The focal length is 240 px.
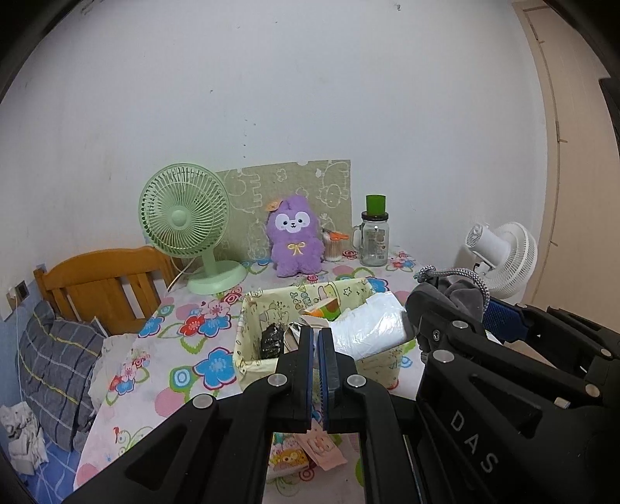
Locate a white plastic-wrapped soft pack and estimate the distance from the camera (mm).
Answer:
(368, 326), 139 mm

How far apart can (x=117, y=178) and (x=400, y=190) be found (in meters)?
0.946

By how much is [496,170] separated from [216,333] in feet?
3.662

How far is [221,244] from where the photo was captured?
28.08 inches

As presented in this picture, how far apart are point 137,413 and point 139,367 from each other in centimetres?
10.5

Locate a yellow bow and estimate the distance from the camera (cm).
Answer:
[296, 246], 60.5 cm

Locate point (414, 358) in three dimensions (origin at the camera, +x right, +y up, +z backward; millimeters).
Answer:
(162, -139, -339)

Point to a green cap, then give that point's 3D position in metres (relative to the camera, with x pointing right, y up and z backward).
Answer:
(375, 205), at (0.162, 0.168, -0.582)

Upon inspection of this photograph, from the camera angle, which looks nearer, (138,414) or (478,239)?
(138,414)

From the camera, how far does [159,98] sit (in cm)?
47.0

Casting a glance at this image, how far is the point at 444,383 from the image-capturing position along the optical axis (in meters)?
0.056

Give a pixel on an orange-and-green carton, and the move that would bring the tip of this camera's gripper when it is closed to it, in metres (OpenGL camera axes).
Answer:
(322, 308), offset (0.015, -0.021, -0.218)

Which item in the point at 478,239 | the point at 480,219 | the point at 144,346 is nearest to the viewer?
the point at 144,346

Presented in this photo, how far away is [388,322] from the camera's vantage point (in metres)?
0.136

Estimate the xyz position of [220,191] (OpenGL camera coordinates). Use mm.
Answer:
(-194, 167, -457)

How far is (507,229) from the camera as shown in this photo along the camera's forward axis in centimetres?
65.3

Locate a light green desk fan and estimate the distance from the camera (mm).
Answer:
(186,225), 444 mm

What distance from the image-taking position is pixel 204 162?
1.956 feet

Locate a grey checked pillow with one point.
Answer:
[58, 365]

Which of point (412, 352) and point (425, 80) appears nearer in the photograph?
point (412, 352)

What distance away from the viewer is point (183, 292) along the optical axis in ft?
1.910

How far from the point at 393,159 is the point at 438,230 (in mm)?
315

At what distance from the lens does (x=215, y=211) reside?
465 mm
